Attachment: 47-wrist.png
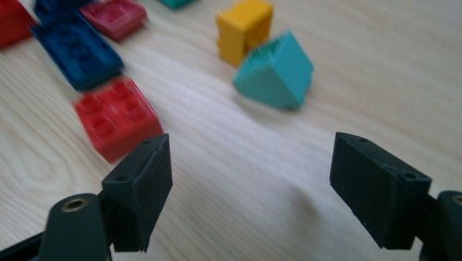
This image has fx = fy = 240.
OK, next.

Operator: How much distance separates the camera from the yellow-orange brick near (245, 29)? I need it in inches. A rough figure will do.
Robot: 5 inches
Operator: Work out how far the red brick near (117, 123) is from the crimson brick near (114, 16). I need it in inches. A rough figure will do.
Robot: 4 inches
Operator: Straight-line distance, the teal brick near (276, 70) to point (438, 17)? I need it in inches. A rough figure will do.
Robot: 6 inches
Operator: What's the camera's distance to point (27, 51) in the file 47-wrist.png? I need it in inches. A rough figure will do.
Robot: 6 inches
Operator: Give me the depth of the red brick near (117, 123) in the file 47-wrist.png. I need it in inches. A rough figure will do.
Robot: 4 inches
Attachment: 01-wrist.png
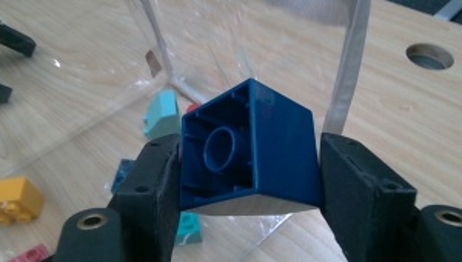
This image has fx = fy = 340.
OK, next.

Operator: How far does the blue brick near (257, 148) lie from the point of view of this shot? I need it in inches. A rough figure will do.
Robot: 3 inches
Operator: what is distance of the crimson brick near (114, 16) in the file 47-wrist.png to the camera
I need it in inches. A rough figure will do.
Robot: 7 inches
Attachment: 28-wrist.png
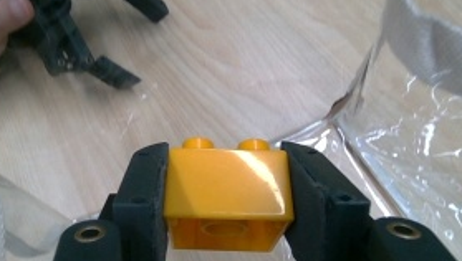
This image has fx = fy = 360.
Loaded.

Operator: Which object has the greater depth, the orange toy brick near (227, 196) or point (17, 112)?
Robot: point (17, 112)
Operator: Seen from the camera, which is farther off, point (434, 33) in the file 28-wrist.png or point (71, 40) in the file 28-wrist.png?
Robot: point (71, 40) in the file 28-wrist.png
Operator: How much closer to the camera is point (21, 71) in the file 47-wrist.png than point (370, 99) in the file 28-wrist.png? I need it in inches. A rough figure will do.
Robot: 7 inches
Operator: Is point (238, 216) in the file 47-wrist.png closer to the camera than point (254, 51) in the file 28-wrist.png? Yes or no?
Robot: yes
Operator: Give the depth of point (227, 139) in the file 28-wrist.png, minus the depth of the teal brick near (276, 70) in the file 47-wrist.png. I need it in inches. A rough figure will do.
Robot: 7 inches
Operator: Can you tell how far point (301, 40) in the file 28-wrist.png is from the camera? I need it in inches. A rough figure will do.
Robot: 14 inches
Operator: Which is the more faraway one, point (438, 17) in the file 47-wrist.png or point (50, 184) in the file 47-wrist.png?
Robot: point (438, 17) in the file 47-wrist.png
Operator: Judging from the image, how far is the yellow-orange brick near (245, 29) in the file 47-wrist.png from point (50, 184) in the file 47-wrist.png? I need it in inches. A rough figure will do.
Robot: 5 inches
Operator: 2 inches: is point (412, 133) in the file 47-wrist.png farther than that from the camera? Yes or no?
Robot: yes
